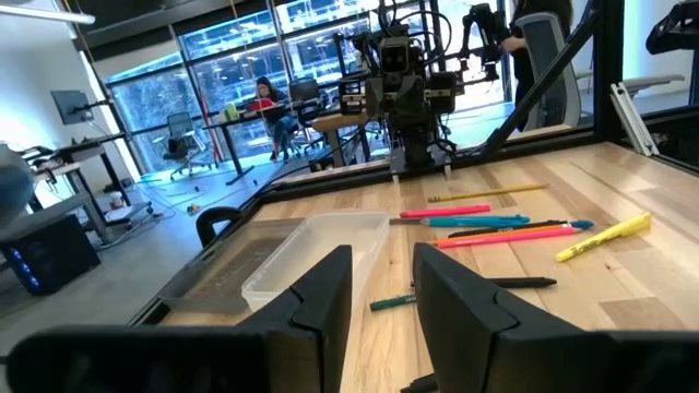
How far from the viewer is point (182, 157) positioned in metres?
4.757

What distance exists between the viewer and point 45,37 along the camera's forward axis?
3977mm

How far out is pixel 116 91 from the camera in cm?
461.7

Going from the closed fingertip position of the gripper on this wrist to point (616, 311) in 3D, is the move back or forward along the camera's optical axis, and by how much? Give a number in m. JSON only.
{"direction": "forward", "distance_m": 0.191}

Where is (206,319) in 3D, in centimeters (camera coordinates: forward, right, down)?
(42.8, -17.6, 14.5)

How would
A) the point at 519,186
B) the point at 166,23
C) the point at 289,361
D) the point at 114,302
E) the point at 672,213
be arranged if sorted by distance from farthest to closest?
the point at 166,23, the point at 114,302, the point at 519,186, the point at 672,213, the point at 289,361

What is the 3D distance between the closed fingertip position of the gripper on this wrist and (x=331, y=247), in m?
0.423

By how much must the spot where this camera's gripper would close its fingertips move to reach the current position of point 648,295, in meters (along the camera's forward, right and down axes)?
(0.199, 0.251, 0.065)

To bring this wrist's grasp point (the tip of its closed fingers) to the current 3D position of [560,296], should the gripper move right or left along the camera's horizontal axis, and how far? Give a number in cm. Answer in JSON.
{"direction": "right", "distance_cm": 18.7}

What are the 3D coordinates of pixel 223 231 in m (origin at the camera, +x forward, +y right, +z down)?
(0.665, -0.242, 0.060)

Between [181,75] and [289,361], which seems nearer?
[289,361]

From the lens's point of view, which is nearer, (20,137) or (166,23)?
(20,137)

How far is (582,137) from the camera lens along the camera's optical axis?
67.9 centimetres

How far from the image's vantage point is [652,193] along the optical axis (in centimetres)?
46.0

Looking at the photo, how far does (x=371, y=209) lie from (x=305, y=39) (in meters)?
4.230

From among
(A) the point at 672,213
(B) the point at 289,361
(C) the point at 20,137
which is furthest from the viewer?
(C) the point at 20,137

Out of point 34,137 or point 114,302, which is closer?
point 114,302

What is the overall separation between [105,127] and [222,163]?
134.8 cm

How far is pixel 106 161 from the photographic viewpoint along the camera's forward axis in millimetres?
3765

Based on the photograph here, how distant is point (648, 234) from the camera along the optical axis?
38.5 centimetres

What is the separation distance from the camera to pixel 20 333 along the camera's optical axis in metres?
2.253

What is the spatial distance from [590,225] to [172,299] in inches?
20.73

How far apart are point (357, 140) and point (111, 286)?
2.087m

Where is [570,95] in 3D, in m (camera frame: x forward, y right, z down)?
(1.473, 0.919, -0.440)

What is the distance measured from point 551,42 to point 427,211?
1.504 metres

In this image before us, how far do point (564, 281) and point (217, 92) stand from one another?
4894 mm

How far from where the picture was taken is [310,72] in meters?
4.406
